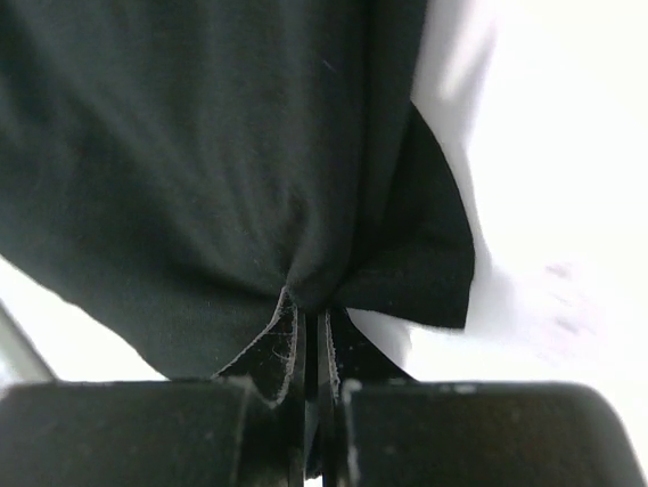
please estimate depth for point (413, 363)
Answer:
14.3 cm.
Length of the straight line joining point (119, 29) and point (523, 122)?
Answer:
12.2 cm.
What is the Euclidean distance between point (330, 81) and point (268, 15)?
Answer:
2.4 cm.
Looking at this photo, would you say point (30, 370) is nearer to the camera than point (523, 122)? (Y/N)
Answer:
N.
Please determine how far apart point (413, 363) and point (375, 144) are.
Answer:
7.2 cm.
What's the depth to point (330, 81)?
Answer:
10.6 cm.
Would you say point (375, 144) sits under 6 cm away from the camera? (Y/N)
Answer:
N.
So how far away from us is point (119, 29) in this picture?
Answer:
13.7 cm.
